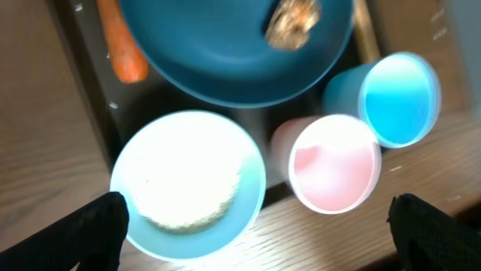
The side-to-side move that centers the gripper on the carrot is 10.6 cm to the left.
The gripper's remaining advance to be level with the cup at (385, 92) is 20.3 cm.
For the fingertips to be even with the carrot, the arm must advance 16.7 cm.
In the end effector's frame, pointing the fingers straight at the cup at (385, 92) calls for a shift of 11.9 cm to the right and 5.5 cm down.
